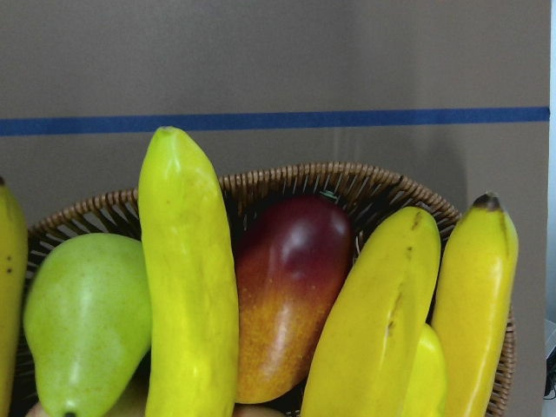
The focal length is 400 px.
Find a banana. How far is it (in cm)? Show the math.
Pixel: (361, 364)
Edge pixels: (334, 305), (421, 328)
Size in the image = √((421 − 334)² + (328 − 305)²) = 90 px
Physical size ≈ 4.2 cm
Distance from the camera = focal length × physical size ÷ size in the image = 400 × 4.2 ÷ 90 = 18.7 cm
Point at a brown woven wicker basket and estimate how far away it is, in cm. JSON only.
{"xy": [369, 191], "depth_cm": 22.9}
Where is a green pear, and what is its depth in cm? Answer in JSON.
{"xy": [88, 303], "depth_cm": 17.7}
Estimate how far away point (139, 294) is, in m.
0.190
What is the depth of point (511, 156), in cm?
27.1
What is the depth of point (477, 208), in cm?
19.6
